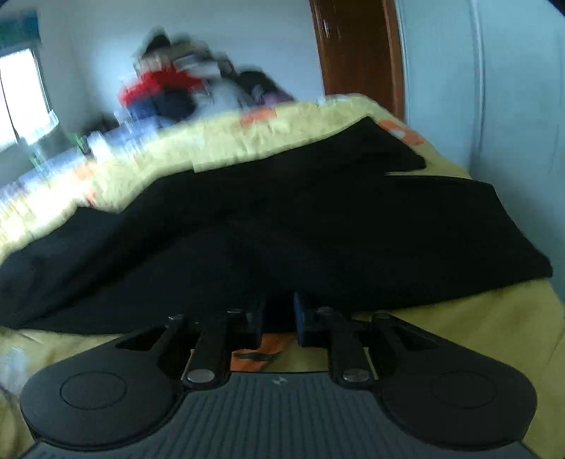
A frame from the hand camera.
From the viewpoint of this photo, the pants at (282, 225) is 0.188 meters away.
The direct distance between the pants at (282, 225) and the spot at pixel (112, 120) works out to 3.098 meters.
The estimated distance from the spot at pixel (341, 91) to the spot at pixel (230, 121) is 2.078 meters.
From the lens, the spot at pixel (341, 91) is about 2.166 meters away.
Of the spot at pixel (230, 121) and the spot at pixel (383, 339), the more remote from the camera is the spot at pixel (230, 121).
